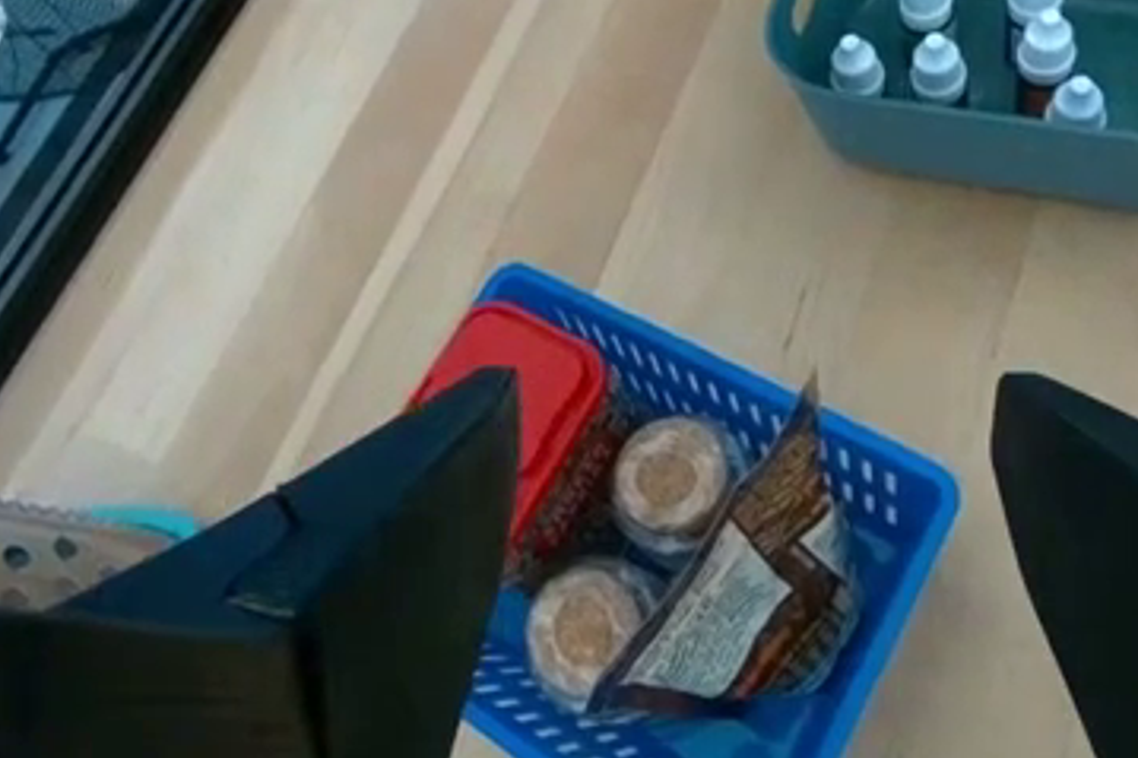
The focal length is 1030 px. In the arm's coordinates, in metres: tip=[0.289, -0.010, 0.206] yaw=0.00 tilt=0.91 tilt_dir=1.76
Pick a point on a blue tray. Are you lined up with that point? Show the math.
Blue tray: pixel (885, 496)
Where the gripper would land, going straight down: (859, 654)
Error right in the image: about 0.009 m
Error up in the image: about 0.040 m
Image right, in the arm's axes = (cos(yaw), sin(yaw)) = (cos(0.00), sin(0.00)) = (1.000, 0.000)
Image up, in the arm's axes = (-sin(yaw), cos(yaw)) = (0.000, 1.000)
Move = error right * image right + error up * image up = 0.009 * (1.000, 0.000) + 0.040 * (0.000, 1.000) = (0.009, 0.040) m
New position = tip + move = (0.289, -0.010) + (0.009, 0.040) = (0.298, 0.030) m
Distance to move = sqrt(0.009^2 + 0.040^2) = 0.041 m
Lined up (within 0.02 m)? 0.041 >= 0.02, so no
